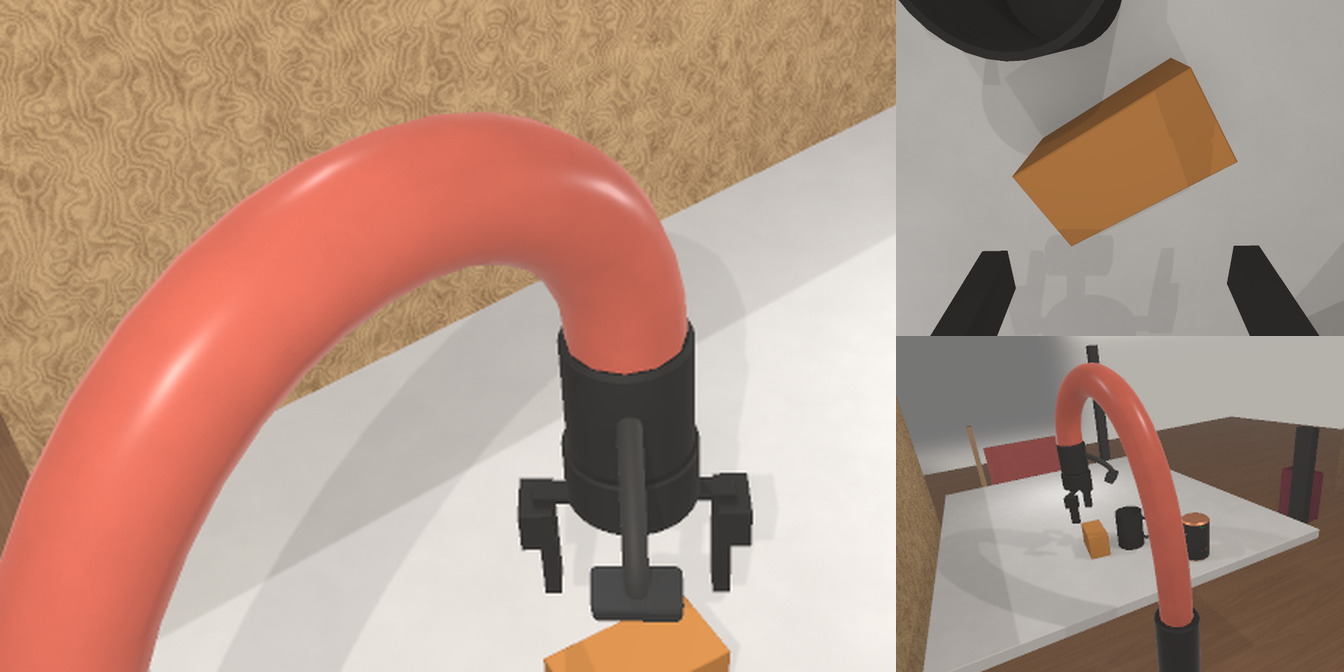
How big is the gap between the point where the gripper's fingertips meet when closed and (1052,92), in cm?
13.5

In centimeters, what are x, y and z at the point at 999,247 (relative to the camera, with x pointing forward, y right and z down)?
(26.7, -10.9, 7.2)

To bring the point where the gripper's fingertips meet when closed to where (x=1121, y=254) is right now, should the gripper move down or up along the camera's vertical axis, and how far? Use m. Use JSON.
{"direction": "down", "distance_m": 0.035}

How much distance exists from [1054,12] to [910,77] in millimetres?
113

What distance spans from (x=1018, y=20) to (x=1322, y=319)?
0.38 m

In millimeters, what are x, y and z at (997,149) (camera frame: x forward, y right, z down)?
(227, -94, -14)

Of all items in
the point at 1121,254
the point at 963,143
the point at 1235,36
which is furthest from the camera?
the point at 1121,254

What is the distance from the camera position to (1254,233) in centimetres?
25.6

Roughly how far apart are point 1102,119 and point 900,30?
0.514ft

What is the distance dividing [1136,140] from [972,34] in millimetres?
84

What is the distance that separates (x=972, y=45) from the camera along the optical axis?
0.10m

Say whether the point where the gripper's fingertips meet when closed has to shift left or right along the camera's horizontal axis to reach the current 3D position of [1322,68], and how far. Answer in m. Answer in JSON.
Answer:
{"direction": "right", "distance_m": 0.137}

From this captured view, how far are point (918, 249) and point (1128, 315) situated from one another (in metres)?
0.21

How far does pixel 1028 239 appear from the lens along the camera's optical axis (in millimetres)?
263

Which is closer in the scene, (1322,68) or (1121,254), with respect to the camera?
(1322,68)

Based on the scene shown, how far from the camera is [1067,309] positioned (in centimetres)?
29.8

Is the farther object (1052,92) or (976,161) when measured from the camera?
(976,161)

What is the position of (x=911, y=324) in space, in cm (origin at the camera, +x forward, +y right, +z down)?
(31.1, -22.1, 16.5)

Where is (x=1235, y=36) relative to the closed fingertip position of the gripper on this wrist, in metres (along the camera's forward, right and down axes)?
(0.063, 0.075, -0.130)

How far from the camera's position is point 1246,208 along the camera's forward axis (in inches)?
9.68

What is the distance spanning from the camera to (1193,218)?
0.822 feet

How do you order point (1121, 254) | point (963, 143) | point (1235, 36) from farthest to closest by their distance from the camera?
point (1121, 254) → point (963, 143) → point (1235, 36)

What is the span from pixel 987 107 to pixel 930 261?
165 mm

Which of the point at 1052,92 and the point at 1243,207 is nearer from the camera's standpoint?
the point at 1052,92

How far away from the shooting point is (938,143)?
22.6cm

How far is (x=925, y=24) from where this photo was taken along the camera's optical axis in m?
0.10

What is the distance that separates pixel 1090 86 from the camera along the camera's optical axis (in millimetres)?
207
